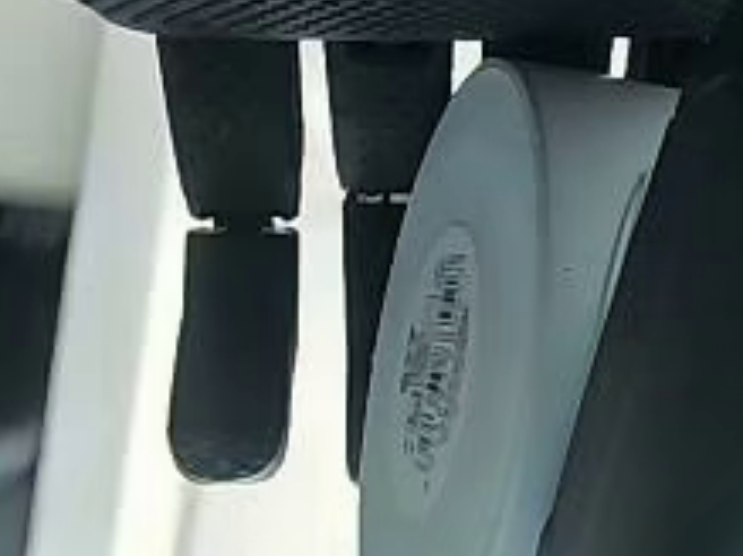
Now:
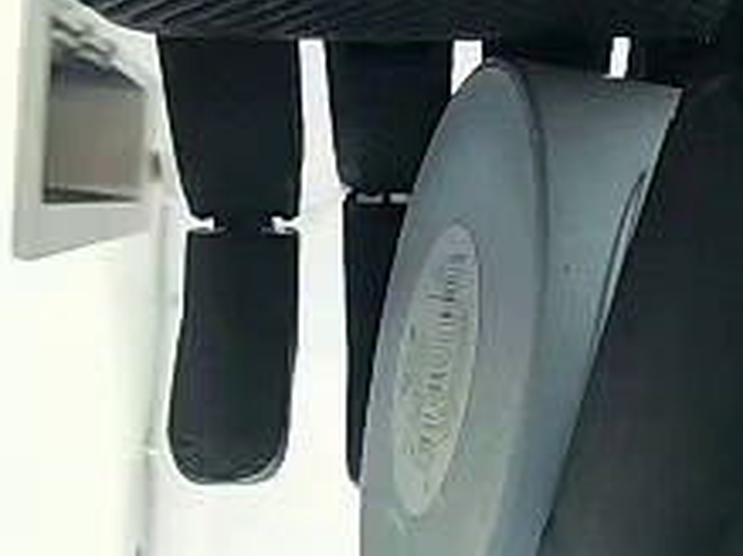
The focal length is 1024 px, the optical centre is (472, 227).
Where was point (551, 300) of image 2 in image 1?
on the gripper
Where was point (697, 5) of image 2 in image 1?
on the gripper
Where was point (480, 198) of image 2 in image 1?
on the gripper
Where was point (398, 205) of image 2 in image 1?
on the gripper
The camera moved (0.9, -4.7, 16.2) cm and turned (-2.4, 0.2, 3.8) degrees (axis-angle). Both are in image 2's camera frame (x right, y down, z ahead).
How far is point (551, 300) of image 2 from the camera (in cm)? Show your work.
In image 1: it moves with the camera, so can't triangulate
Depth: about 8.2 cm
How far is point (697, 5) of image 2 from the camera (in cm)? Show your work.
In image 1: it moves with the camera, so can't triangulate
Depth: about 9.6 cm
